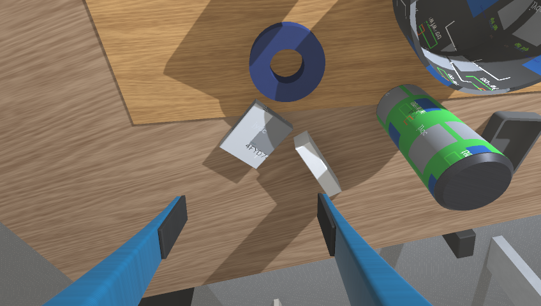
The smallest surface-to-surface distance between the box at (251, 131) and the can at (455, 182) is 91 mm.
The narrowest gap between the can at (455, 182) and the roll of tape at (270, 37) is 73 mm.
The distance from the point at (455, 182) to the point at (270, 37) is 183 mm.
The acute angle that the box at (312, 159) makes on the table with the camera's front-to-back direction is 30°.
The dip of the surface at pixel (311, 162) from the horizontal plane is 0°.
